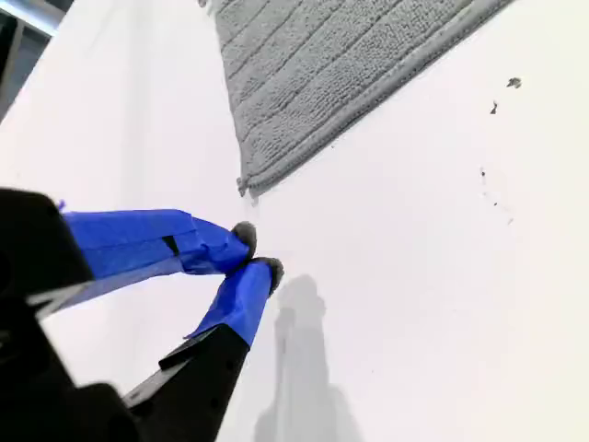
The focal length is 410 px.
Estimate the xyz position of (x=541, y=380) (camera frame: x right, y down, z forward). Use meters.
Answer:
(0.056, 0.037, 0.096)

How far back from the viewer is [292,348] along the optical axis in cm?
15.2

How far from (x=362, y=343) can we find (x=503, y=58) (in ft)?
0.32

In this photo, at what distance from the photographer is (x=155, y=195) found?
248 mm

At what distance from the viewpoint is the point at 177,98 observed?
0.851 ft

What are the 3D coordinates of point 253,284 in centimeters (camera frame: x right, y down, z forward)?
(-1.3, 1.8, 12.1)

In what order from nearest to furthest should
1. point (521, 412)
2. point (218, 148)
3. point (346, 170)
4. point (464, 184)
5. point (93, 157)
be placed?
1. point (521, 412)
2. point (464, 184)
3. point (346, 170)
4. point (218, 148)
5. point (93, 157)

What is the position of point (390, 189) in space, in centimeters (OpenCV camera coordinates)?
(3.1, -1.0, 13.9)

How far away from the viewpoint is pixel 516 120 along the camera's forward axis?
0.12 metres

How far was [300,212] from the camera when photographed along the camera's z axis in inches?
6.50

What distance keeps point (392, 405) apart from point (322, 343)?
1.24 inches

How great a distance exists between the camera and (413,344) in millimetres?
120

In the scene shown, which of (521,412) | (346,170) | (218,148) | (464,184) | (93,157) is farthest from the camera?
(93,157)

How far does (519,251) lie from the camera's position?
0.11 meters

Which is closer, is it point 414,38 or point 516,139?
point 516,139

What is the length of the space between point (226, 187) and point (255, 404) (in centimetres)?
9.8

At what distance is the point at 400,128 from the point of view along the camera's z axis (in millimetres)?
144

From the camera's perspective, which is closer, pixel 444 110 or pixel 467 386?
pixel 467 386

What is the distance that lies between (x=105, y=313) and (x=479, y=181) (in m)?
0.23

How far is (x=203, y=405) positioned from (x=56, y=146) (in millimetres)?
412

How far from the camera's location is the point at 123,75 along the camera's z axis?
13.06 inches

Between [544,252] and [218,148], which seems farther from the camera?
[218,148]
